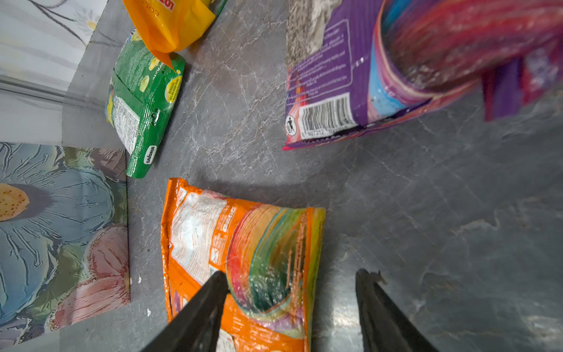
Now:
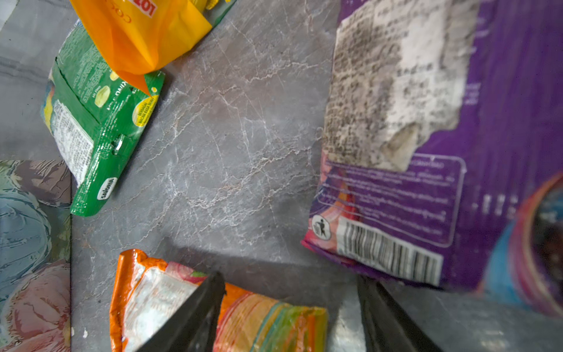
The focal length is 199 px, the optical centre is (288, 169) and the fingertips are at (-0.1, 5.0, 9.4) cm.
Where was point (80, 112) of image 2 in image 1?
[130, 98]
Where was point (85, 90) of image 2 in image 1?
[133, 82]
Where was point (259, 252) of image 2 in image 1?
[257, 172]
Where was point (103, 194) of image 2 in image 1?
[147, 159]
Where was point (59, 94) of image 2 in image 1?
[117, 91]
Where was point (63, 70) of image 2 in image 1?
[119, 74]
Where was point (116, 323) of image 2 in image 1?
[165, 235]
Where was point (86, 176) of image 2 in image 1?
[136, 144]
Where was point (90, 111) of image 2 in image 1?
[136, 96]
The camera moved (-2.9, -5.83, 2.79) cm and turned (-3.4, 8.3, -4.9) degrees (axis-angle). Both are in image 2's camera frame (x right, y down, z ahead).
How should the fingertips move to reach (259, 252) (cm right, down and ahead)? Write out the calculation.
In image 1: (257, 172)
Lens distortion: small
Without the rotation = (257, 172) rotated by (3.4, -8.3, 4.9) degrees = (227, 156)
Shift in y = 156 − 252 = -96 px
Pixels from centre = 156 − 169 = -13 px
Depth = (focal length × move down − pixels from centre × move ahead) / shift = (199 × (-5.83) − (-13) × 2.79) / (-96) = (-1160.17 − (-36.27)) / (-96) = -1123.9 / (-96) = 11.7 cm
Right of the camera ≈ -1.7 cm
Down from the camera ≈ 4.6 cm
From the fingertips = (right, down, depth) − fingertips = (-1.7, 4.6, 11.7) − (-0.1, 5.0, 9.4) = (-1.6, -0.4, 2.3) cm
Between the fingers? no
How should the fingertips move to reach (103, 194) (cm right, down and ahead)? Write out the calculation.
In image 1: (147, 159)
Lens distortion: small
Without the rotation = (147, 159) rotated by (3.4, -8.3, 4.9) degrees = (99, 130)
Shift in y = 130 − 194 = -64 px
Pixels from centre = 130 − 169 = -39 px
Depth = (focal length × move down − pixels from centre × move ahead) / shift = (199 × (-5.83) − (-39) × 2.79) / (-64) = (-1160.17 − (-108.81)) / (-64) = -1051.36 / (-64) = 16.4 cm
Right of the camera ≈ -15.4 cm
Down from the camera ≈ 2.0 cm
From the fingertips = (right, down, depth) − fingertips = (-15.4, 2.0, 16.4) − (-0.1, 5.0, 9.4) = (-15.3, -3.0, 7.0) cm
Between the fingers? no
